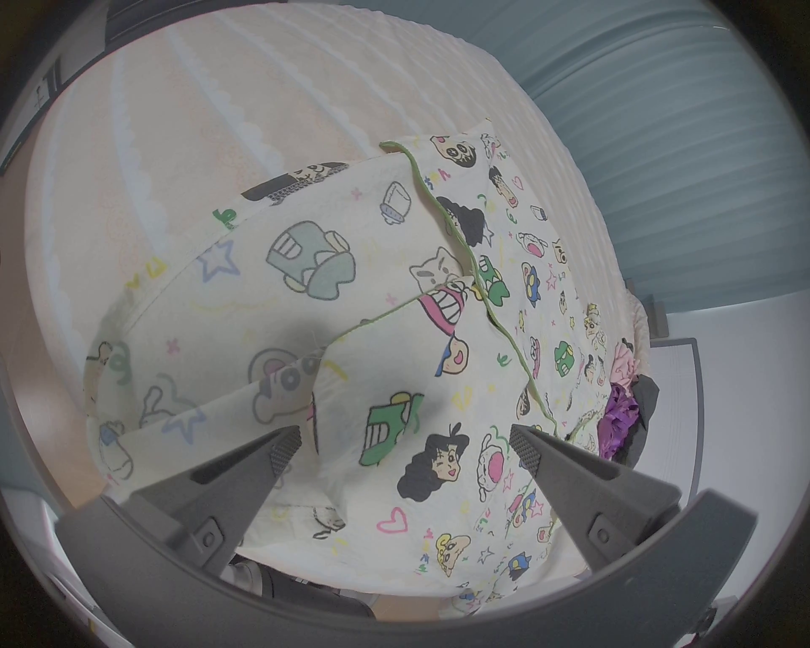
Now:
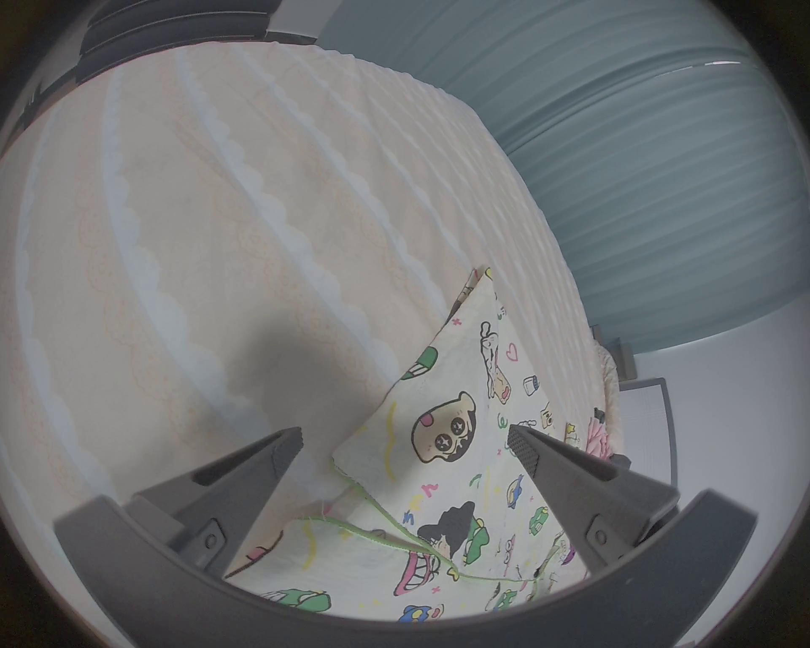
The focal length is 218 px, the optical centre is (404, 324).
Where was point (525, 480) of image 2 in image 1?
[544, 291]
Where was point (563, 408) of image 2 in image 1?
[585, 292]
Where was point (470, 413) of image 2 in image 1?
[471, 148]
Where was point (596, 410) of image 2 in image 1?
[624, 340]
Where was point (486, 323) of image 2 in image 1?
[485, 134]
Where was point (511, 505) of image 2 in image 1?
[532, 300]
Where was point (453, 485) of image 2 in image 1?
[464, 185]
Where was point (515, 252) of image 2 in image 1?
[525, 144]
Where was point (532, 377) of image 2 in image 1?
[539, 209]
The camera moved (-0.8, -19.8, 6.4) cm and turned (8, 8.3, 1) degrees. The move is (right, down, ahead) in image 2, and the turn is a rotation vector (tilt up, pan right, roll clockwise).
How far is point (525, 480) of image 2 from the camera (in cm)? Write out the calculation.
Match in image 1: (544, 291)
Lens distortion: too large to triangulate
Estimated depth ≈ 20.9 cm
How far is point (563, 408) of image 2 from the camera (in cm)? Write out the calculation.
Match in image 1: (585, 292)
Lens distortion: too large to triangulate
Estimated depth ≈ 36.5 cm
